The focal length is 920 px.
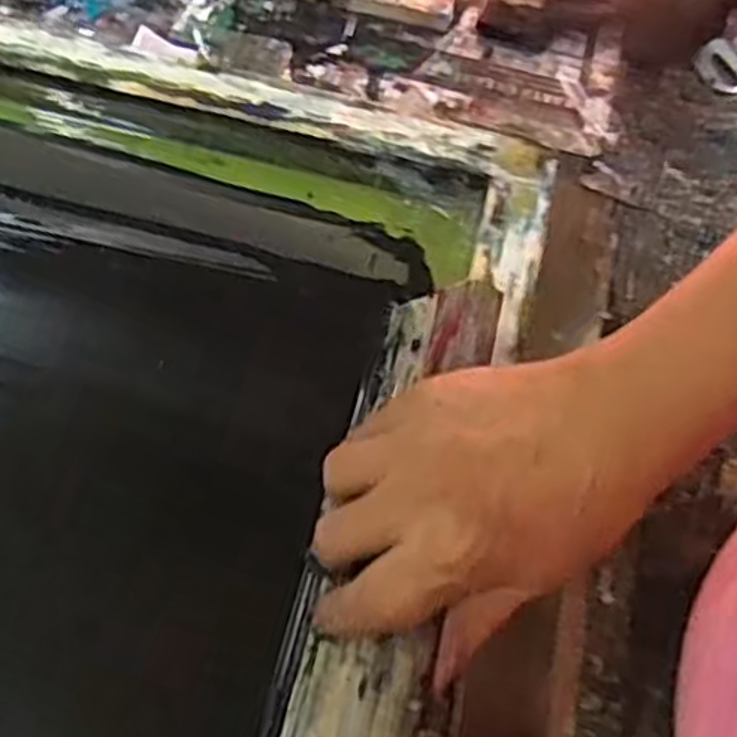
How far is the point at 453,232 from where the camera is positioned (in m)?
0.51

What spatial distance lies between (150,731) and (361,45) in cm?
38.4

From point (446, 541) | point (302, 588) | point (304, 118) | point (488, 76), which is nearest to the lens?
point (446, 541)

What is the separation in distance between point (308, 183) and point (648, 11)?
0.26 metres

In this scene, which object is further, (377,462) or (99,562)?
(99,562)

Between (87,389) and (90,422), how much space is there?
0.056ft

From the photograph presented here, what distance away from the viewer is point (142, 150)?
515mm

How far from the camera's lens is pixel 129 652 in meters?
0.43

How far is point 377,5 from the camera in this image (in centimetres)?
55.2

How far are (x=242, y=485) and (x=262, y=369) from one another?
0.06 m

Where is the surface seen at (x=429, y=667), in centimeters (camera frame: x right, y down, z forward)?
(2.2, 10.5, 36.2)

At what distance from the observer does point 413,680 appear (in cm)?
35.8

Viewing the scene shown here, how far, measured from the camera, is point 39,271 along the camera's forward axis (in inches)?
19.14

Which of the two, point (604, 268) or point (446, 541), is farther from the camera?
point (604, 268)

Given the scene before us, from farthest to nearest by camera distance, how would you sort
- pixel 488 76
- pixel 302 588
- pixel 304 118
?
pixel 488 76 > pixel 304 118 > pixel 302 588

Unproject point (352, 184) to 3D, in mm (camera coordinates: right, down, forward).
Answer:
(-9, -105, 512)

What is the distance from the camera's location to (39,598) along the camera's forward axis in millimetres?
433

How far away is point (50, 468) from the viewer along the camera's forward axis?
1.493 ft

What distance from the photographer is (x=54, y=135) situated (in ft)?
1.70

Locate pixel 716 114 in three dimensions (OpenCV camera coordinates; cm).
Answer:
(21.6, -15.8, 55.6)

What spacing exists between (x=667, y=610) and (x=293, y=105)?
31.0 cm

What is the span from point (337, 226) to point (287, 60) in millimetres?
119

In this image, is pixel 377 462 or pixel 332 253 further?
pixel 332 253
